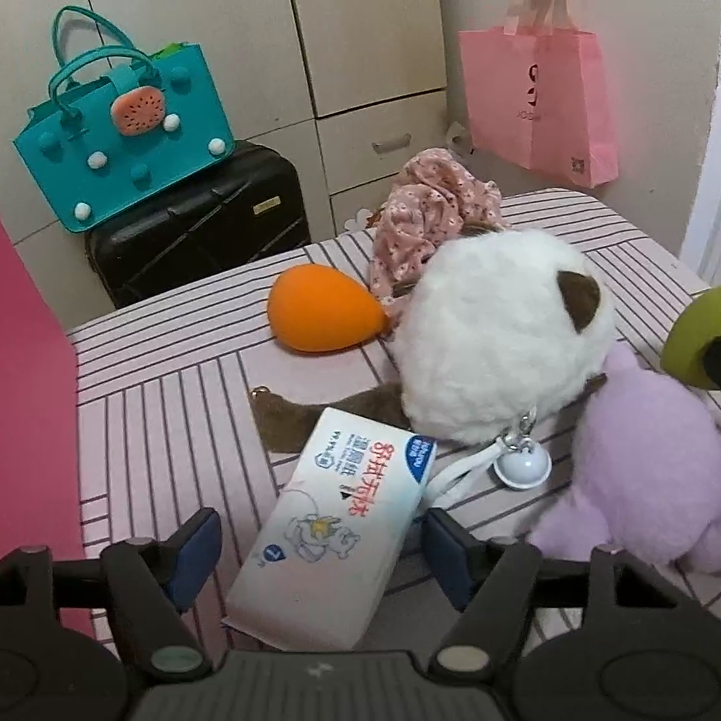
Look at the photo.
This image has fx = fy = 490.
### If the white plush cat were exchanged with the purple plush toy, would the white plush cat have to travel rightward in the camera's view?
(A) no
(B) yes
B

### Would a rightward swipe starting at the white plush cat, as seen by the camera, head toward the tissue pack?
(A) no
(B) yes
A

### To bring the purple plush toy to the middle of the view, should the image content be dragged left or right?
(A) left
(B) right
A

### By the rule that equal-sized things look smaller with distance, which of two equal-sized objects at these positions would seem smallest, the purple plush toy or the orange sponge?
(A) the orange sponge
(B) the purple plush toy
A

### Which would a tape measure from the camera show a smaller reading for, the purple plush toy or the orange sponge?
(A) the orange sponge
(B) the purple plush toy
B

